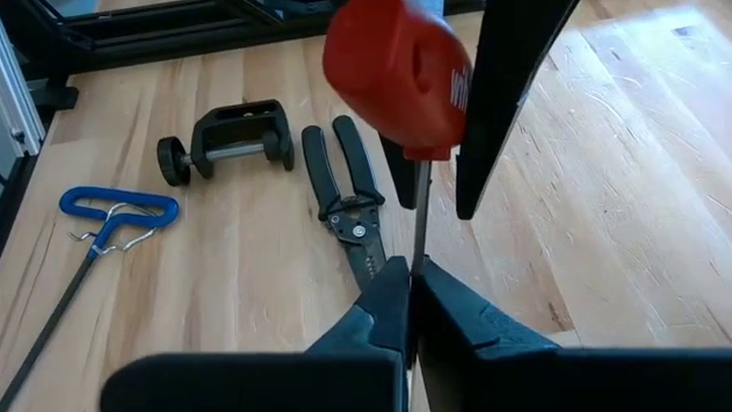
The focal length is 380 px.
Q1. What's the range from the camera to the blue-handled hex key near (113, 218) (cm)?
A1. 29.7 cm.

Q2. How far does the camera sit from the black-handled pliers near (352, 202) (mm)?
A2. 286 mm.

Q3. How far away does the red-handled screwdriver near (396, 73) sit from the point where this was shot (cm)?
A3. 6.0 cm.

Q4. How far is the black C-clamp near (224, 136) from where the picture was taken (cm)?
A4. 31.3 cm.

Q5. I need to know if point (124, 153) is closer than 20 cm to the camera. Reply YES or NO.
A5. NO.

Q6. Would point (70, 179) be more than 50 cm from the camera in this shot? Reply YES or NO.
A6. NO.

